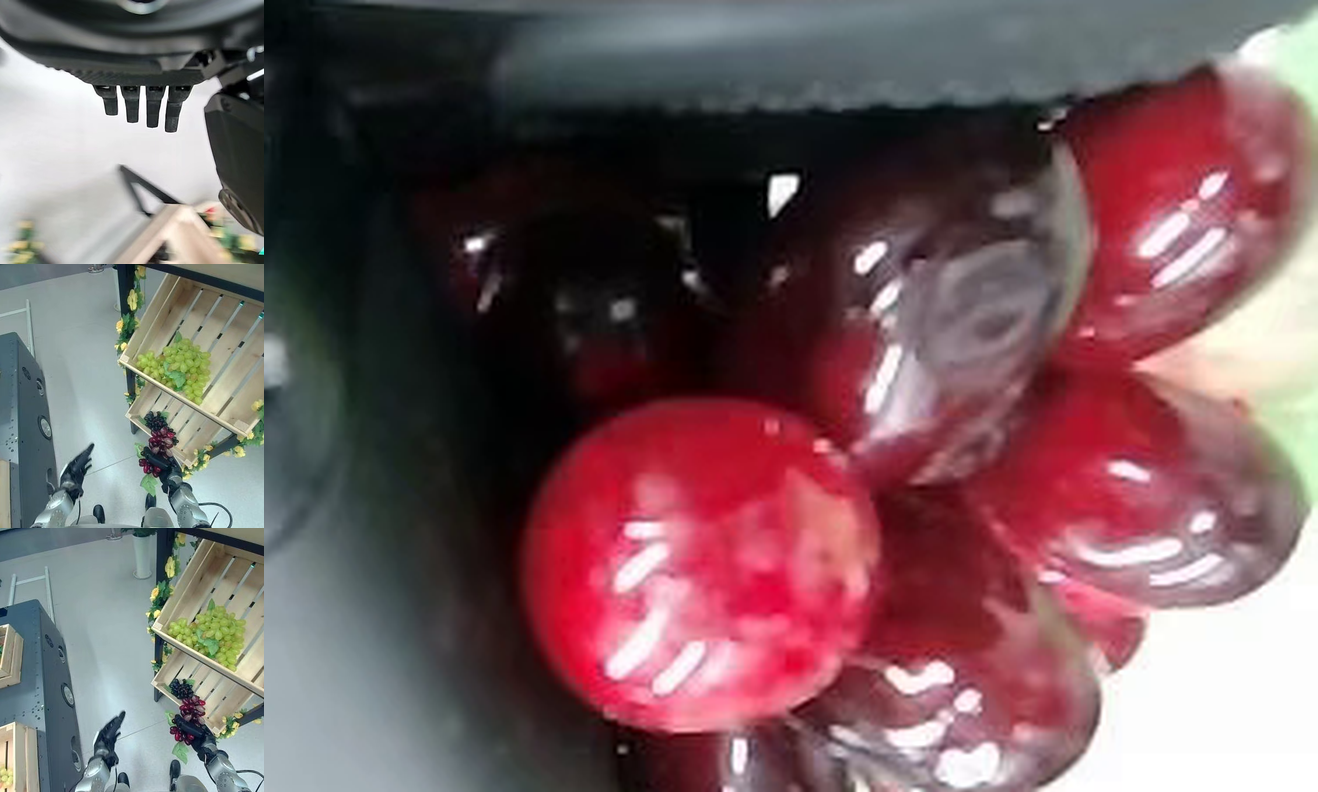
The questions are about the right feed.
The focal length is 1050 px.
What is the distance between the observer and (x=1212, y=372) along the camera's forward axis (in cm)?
11.8

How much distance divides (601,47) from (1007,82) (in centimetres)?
2.4

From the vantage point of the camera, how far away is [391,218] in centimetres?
6.2

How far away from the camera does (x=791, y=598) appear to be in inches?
2.66

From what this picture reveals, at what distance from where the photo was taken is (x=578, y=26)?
0.171 feet

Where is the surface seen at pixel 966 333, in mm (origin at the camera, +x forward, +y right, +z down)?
(76, 11, -4)

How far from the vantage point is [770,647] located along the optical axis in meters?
0.068

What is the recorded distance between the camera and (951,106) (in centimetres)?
7.4

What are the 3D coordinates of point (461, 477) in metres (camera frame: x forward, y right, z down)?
(0.066, -0.021, 0.005)

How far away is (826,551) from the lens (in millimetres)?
69

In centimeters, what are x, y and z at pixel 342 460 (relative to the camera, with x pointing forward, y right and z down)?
(5.1, -2.3, 0.3)

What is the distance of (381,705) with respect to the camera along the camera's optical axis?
0.056 m

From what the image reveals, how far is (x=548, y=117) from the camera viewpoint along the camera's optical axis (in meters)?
0.062

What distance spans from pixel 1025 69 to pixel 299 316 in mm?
41
